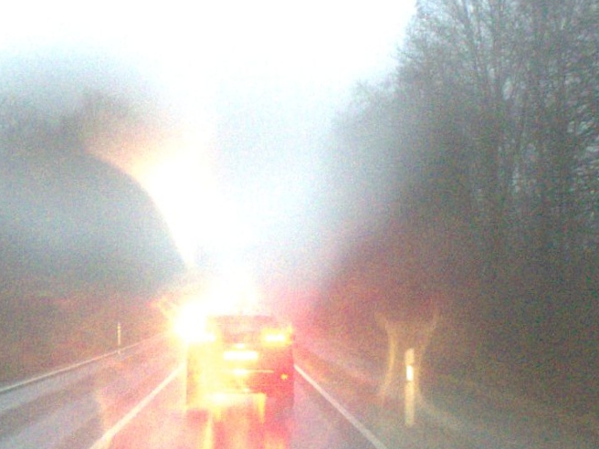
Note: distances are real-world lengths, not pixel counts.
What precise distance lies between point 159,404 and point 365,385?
11.4ft

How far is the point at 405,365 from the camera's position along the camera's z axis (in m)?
21.1

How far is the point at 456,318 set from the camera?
2101 centimetres

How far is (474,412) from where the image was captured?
825 inches

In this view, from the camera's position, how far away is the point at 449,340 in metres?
21.1

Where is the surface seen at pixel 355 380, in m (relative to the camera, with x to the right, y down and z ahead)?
(0.81, 2.13, 21.09)

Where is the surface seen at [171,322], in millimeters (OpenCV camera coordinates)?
(-1980, 1443, 22656)

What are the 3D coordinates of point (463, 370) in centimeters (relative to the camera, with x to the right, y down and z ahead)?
(235, 200, 2103)

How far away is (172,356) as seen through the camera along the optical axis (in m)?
22.5

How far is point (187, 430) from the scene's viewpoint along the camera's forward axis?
22465 mm

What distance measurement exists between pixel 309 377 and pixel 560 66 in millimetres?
17755

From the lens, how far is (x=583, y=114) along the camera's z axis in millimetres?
35053

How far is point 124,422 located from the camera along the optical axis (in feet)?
65.8

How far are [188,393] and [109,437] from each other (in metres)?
5.09

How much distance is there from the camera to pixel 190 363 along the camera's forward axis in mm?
22644

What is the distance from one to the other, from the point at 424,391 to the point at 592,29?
16495mm
